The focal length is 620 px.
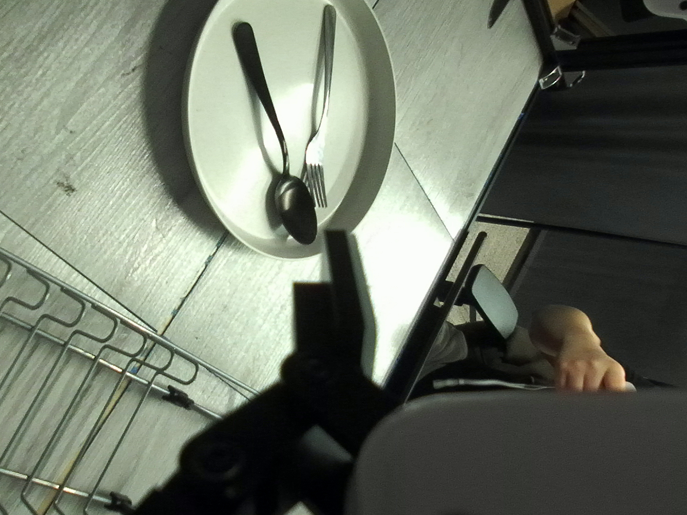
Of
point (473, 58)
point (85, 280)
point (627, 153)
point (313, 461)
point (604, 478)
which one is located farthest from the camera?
point (627, 153)

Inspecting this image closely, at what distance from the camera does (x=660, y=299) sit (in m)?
2.276

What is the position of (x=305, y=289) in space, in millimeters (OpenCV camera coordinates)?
(-8, 7, 133)

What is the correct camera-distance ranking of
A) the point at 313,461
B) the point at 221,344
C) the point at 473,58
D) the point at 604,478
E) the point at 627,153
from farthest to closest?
the point at 627,153, the point at 473,58, the point at 221,344, the point at 313,461, the point at 604,478

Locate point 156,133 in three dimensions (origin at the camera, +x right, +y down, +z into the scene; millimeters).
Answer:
(-141, -94, 453)

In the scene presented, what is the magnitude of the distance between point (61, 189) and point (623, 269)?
96.57 inches

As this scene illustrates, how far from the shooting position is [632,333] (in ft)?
7.318

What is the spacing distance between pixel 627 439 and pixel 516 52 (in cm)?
85.1

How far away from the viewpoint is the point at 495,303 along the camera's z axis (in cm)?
141.1

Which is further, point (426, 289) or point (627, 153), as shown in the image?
point (627, 153)

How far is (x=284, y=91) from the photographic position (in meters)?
0.542

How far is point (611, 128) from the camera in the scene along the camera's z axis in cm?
143.0

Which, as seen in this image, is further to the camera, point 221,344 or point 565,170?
point 565,170

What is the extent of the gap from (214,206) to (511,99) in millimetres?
532

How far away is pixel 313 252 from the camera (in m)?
0.584

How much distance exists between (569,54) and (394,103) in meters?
0.395

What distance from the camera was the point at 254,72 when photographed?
50.4cm

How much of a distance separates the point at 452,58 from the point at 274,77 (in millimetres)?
290

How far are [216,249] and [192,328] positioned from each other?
69 millimetres

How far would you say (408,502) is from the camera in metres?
0.070

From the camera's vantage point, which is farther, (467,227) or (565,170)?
(565,170)

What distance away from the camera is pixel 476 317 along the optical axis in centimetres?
147.0

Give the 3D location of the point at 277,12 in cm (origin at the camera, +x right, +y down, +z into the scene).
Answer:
(-5.7, -20.8, 52.1)
